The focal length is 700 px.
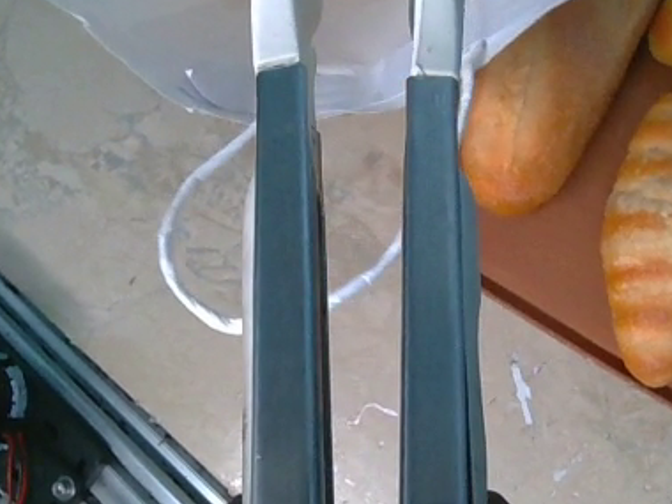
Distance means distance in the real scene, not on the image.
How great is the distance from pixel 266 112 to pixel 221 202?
0.365 metres

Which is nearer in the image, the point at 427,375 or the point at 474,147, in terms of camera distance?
the point at 427,375

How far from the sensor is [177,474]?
0.430 m

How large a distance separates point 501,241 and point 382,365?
0.315 ft

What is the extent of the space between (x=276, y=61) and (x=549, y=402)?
0.994 feet

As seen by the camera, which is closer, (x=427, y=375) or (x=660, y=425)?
(x=427, y=375)

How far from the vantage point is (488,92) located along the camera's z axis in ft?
1.135

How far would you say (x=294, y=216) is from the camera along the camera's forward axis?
8.9 cm

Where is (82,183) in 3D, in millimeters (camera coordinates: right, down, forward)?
(-180, -48, 501)

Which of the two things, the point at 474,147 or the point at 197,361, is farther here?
the point at 197,361

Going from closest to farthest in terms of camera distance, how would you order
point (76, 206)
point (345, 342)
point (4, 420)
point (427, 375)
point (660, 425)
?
point (427, 375) < point (660, 425) < point (345, 342) < point (4, 420) < point (76, 206)

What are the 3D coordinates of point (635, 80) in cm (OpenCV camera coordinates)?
(16.0, -9.1, 37.0)

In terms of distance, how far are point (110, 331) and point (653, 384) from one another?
1.099ft

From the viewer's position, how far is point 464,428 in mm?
81

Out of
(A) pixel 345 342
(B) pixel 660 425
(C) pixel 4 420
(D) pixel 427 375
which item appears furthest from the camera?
(C) pixel 4 420

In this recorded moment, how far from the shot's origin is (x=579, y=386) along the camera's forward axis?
352 mm

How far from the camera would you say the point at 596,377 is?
1.145ft

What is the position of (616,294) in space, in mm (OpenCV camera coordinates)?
(133, 20, 325)

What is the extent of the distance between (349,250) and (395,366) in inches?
2.96

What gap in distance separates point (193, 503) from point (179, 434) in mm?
43

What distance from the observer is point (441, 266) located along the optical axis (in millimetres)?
88

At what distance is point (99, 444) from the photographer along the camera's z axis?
44.7cm

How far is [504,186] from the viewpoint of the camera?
34.1 cm
